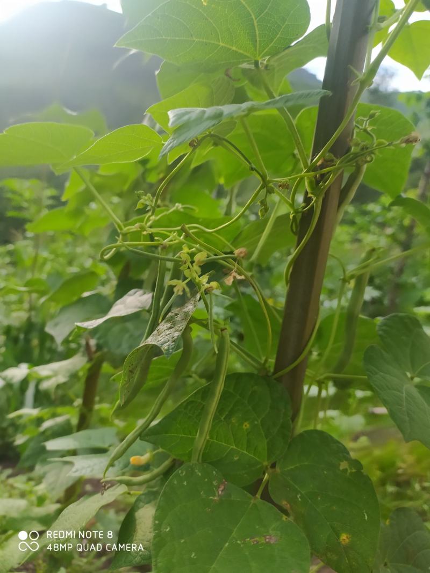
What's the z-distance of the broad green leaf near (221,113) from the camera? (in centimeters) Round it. 31 cm or so.
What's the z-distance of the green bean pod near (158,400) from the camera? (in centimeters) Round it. 40 cm or so.
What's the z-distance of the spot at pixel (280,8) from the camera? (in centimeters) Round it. 37 cm or so.
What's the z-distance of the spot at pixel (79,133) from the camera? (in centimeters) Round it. 48 cm or so.
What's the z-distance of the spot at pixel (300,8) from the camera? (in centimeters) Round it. 37 cm or so.
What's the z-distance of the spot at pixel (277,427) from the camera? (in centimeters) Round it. 40 cm or so.
